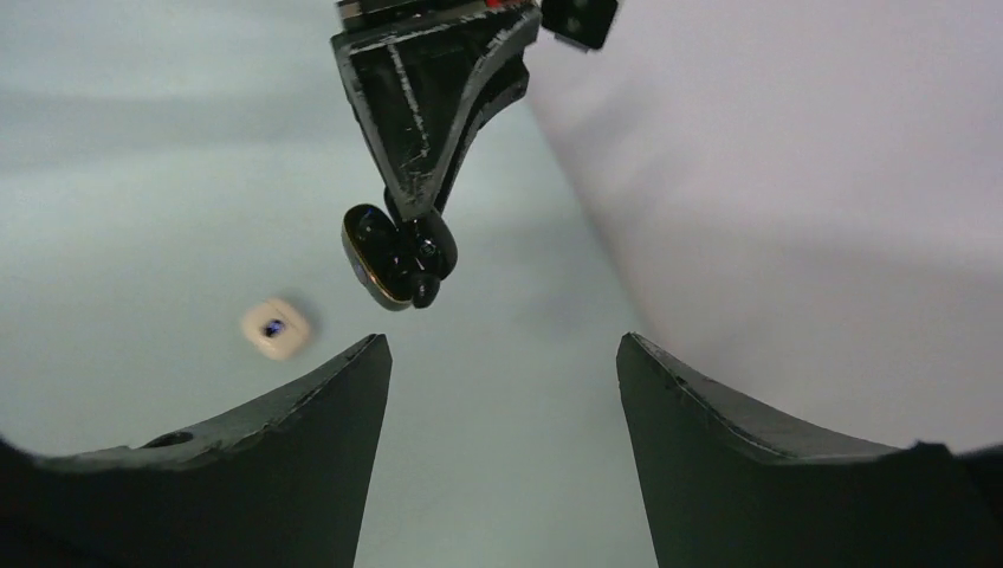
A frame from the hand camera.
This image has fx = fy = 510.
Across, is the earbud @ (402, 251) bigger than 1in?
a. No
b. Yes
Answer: b
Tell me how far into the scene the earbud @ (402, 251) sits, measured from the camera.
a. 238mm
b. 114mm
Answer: a
